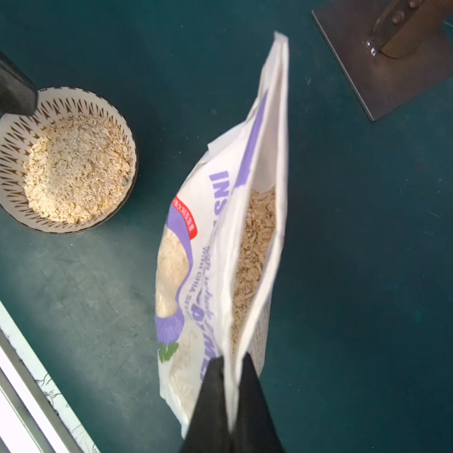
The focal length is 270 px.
How far is it from the fingertips to the breakfast bowl at (4, 156) in inches? Just the number.
9
